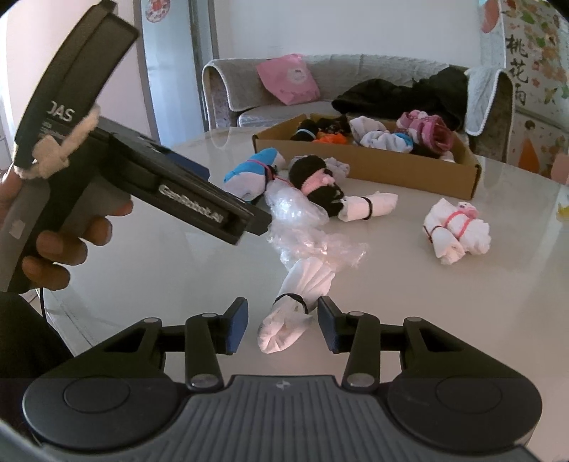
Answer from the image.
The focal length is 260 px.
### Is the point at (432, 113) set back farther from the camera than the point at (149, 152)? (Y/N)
Y

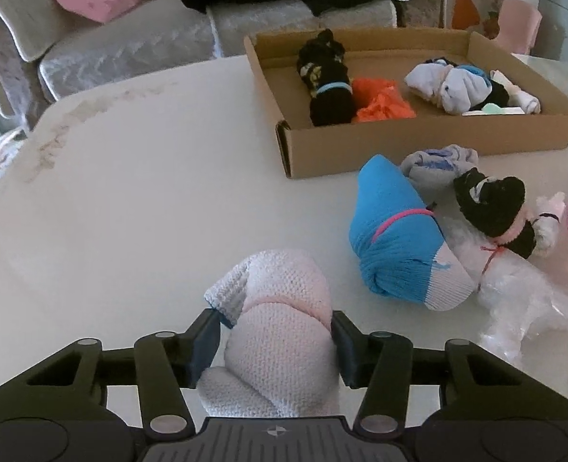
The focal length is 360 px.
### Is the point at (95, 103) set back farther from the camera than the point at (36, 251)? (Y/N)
Y

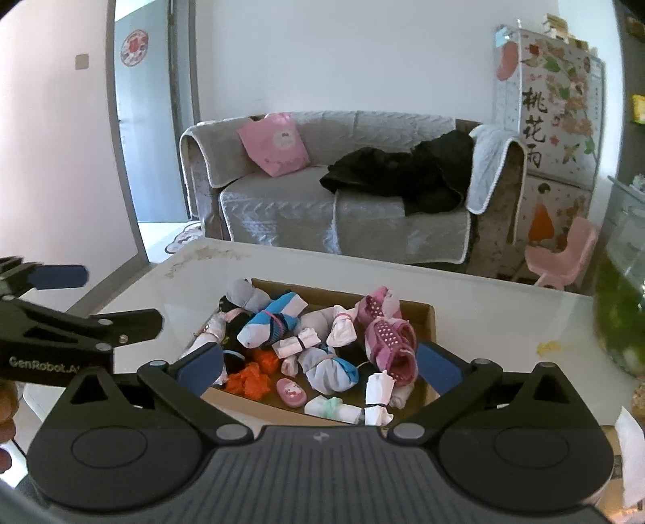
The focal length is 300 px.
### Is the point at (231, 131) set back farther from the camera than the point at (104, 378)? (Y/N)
Y

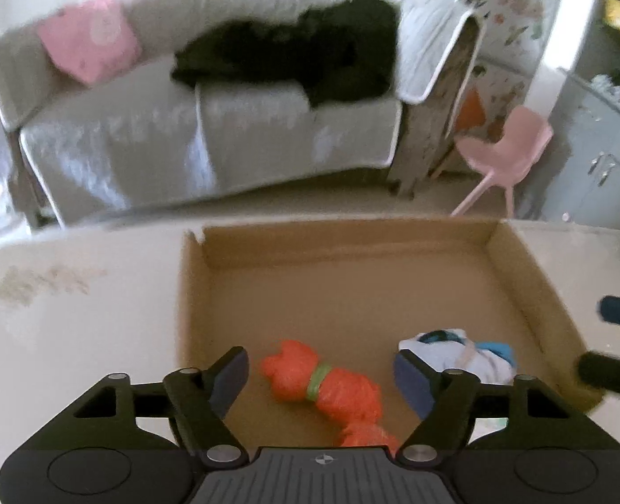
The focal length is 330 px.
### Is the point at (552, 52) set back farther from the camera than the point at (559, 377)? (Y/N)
Y

